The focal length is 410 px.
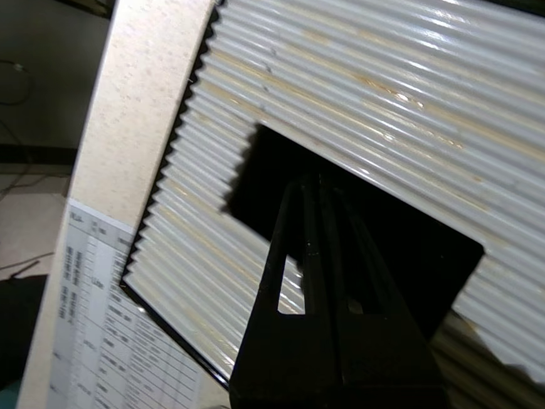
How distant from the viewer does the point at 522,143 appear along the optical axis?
0.291ft

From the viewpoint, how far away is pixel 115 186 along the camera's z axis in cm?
39.1

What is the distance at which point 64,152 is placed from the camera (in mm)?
1288

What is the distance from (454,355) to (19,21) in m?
1.70

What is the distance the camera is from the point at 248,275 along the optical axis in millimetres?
126

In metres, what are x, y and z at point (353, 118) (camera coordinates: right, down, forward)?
(0.022, -0.023, 0.108)

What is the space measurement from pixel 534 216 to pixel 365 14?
64 millimetres

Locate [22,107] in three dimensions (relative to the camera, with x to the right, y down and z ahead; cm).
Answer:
(-91.5, -35.5, 151.4)

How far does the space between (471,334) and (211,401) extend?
29.1 cm

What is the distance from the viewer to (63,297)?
1.472 feet

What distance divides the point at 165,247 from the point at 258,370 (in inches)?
3.16

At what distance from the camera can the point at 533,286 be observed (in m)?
0.09

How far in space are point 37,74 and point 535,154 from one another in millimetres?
1750

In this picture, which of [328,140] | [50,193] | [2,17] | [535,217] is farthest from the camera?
[50,193]

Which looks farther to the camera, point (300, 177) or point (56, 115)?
point (56, 115)

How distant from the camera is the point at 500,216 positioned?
9.2 centimetres

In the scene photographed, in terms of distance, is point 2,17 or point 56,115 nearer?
point 2,17

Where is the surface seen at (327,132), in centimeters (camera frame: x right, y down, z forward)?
(1.5, -2.0, 11.1)

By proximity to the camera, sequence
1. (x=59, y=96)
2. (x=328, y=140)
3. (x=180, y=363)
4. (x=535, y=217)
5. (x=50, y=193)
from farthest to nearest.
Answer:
(x=50, y=193) > (x=59, y=96) > (x=180, y=363) > (x=328, y=140) > (x=535, y=217)

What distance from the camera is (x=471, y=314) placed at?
0.315 ft

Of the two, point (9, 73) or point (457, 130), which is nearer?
point (457, 130)

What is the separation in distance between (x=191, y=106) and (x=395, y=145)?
0.222 feet

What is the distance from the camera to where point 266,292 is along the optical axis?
0.09m
